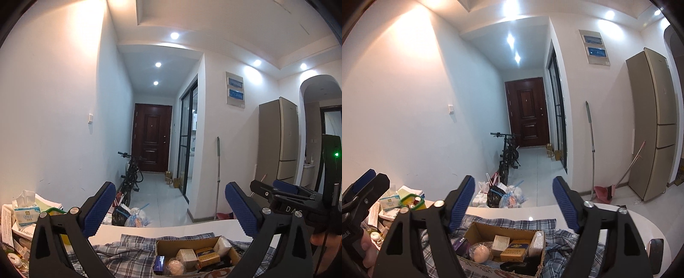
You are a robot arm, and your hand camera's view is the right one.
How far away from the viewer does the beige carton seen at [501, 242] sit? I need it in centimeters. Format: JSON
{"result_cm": 27.8}
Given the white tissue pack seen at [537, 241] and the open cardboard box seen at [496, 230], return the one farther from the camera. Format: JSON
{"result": "open cardboard box"}
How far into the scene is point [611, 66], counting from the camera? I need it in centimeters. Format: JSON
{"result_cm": 104.4}
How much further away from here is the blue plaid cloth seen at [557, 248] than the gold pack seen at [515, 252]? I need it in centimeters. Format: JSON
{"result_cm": 3.8}
